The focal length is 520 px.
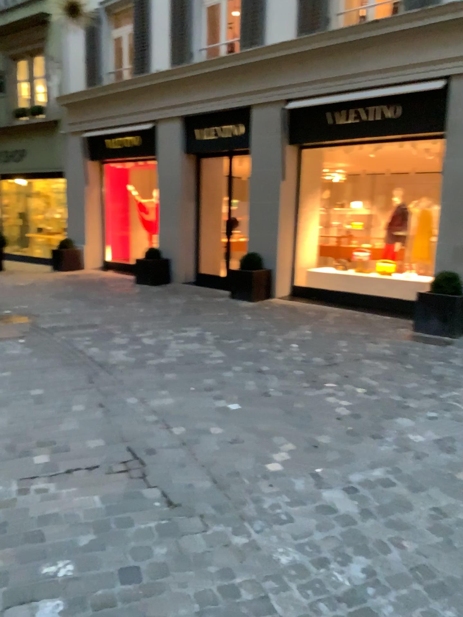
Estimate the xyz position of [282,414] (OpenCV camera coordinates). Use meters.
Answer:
(0.36, 0.78, 3.55)

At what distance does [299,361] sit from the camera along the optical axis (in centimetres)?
485

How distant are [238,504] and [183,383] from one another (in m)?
1.83

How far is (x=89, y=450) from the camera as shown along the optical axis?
115 inches

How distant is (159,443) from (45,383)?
144 centimetres

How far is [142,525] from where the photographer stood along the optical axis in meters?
2.24

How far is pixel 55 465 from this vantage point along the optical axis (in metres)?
2.74

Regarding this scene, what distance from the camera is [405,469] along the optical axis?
2.78 meters

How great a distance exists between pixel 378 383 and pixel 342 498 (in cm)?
191

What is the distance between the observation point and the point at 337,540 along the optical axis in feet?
7.11

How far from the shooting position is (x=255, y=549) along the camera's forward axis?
2098mm

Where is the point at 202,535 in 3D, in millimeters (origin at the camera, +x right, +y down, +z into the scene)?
(-119, 991, 2188)

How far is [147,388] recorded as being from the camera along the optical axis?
4051 mm

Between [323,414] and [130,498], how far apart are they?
1582mm

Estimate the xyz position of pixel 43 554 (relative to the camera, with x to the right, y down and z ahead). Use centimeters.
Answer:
(-73, 99, 202)

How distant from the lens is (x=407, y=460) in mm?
2898

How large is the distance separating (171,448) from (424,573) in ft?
4.96
